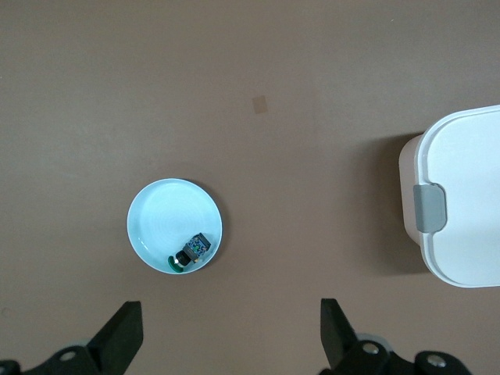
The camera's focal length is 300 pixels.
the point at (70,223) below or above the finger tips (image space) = above
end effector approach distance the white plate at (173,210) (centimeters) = 42
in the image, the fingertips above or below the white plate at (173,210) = below
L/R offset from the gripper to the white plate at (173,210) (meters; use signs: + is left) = 0.14
